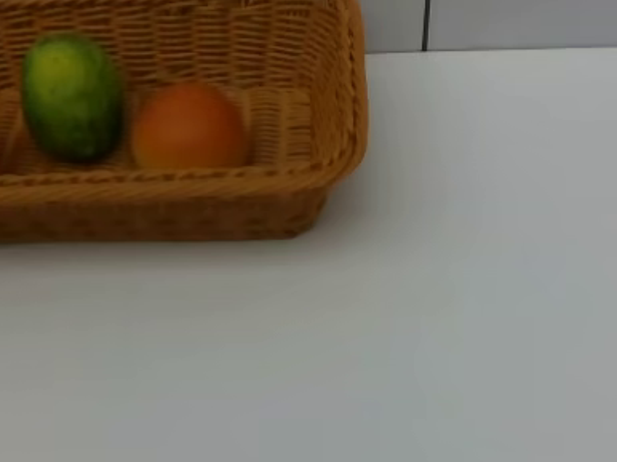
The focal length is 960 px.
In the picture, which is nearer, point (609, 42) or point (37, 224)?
point (37, 224)

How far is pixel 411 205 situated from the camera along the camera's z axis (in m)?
0.57

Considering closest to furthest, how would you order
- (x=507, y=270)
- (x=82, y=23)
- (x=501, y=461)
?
(x=501, y=461)
(x=507, y=270)
(x=82, y=23)

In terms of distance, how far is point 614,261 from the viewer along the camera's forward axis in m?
0.53

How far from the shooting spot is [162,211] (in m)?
0.52

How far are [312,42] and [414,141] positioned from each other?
93 millimetres

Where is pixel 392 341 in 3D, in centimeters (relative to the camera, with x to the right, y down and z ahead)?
(4.3, 5.6, 49.1)

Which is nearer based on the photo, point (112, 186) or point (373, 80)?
point (112, 186)

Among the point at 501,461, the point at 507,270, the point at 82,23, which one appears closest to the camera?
the point at 501,461

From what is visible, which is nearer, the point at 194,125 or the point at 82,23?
the point at 194,125

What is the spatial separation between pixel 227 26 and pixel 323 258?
18.5 centimetres

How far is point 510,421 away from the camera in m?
0.45

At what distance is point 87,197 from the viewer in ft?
1.61

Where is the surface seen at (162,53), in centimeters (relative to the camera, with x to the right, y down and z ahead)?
(-9.6, -11.6, 63.9)

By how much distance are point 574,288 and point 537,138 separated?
0.419 ft

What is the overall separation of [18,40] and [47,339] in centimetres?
23.1

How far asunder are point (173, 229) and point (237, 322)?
0.07 meters

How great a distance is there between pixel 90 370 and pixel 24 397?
0.04m

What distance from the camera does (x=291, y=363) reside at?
482 millimetres

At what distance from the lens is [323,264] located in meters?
0.53

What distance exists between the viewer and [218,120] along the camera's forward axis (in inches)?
21.27

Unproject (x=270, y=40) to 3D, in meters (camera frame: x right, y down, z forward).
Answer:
(-0.025, -0.123, 0.636)

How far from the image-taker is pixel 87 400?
1.540 feet
